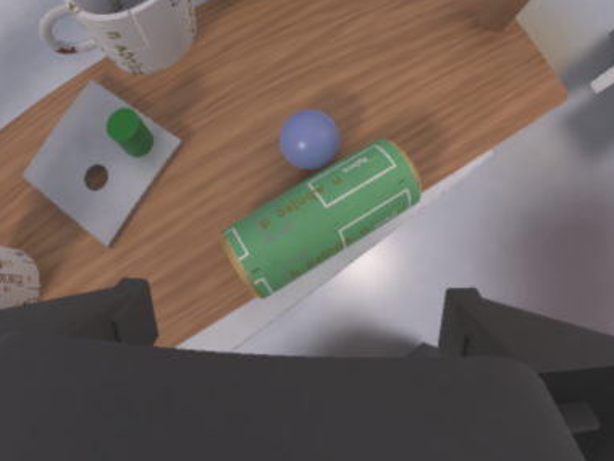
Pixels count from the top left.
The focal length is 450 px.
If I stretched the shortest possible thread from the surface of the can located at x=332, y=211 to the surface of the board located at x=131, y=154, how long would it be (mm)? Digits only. 69
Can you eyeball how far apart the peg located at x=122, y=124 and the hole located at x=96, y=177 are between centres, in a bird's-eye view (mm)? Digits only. 42
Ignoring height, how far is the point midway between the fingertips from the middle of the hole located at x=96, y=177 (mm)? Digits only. 166
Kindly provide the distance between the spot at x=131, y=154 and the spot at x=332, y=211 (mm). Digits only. 153
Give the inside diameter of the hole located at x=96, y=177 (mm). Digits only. 21
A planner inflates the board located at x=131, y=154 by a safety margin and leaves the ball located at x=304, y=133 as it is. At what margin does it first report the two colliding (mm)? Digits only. 73
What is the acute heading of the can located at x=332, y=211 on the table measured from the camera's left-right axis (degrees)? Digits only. 32
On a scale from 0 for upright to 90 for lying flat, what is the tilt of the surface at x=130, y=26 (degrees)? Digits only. 2
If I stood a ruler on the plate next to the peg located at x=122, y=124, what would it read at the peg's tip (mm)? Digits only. 38
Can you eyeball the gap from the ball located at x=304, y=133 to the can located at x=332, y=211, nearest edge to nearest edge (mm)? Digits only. 5
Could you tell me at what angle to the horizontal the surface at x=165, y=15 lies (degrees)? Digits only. 87
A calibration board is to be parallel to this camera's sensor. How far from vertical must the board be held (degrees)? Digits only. 82
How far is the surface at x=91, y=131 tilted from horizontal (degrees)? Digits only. 0
